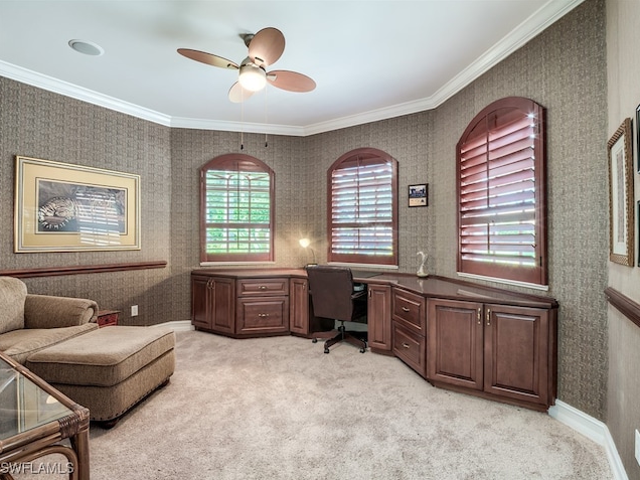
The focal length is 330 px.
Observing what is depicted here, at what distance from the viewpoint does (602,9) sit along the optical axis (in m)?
2.05

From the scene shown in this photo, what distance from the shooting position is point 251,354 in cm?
352

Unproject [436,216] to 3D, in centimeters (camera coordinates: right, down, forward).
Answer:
(130, -26, 374)

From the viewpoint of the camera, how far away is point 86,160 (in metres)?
3.67

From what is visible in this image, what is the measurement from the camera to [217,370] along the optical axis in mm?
3081

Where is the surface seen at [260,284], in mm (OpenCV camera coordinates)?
(-732, 541, 4079)

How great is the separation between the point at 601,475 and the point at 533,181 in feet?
5.94

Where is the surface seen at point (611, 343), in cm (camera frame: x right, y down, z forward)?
(169, 60, 195)

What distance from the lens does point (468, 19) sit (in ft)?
7.93

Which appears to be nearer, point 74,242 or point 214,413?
point 214,413

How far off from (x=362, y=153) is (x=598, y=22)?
2528 millimetres

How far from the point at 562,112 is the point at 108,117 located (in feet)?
14.5

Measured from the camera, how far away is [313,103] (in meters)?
3.91

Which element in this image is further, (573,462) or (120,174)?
(120,174)

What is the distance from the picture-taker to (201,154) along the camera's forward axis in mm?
4552

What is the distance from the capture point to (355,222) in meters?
4.37

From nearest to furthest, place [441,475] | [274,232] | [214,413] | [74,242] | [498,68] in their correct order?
[441,475] < [214,413] < [498,68] < [74,242] < [274,232]

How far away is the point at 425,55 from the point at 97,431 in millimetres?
3731

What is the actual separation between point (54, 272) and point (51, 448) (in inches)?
113

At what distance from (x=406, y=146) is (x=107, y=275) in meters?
3.80

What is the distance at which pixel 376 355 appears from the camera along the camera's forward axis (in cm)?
350

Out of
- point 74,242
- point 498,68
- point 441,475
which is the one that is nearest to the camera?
point 441,475

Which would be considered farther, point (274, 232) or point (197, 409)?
point (274, 232)
